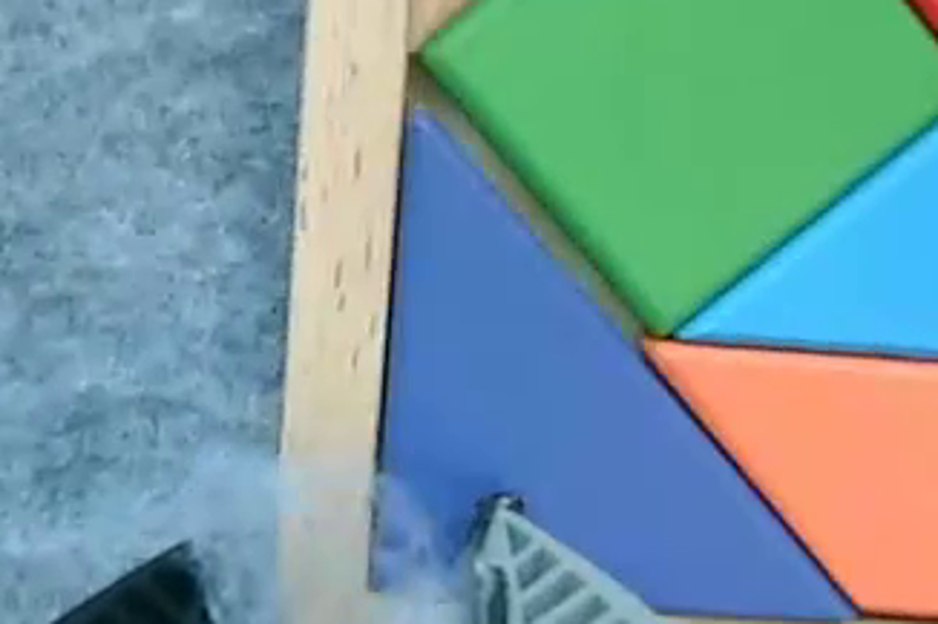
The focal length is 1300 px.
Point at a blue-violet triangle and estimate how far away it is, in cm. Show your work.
Pixel: (556, 421)
Opposite edges: (435, 527), (646, 356)
Size in pixels = √((646 − 435)² + (527 − 356)²) = 272 px
True size ≈ 2.6 cm
Depth = focal length × true size / size in pixels = 1300 × 2.6 / 272 = 12.4 cm
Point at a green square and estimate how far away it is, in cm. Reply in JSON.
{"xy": [697, 53], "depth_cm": 11.5}
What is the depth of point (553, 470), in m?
0.126
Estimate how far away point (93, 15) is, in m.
0.126
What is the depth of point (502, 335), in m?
0.123
